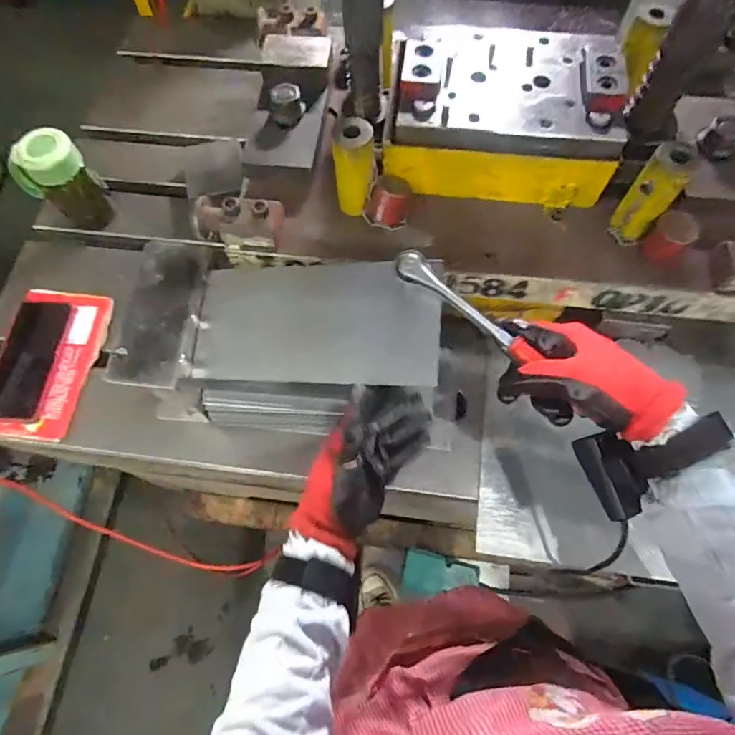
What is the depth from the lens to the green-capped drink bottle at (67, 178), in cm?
63.6
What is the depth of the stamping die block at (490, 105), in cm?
51.4
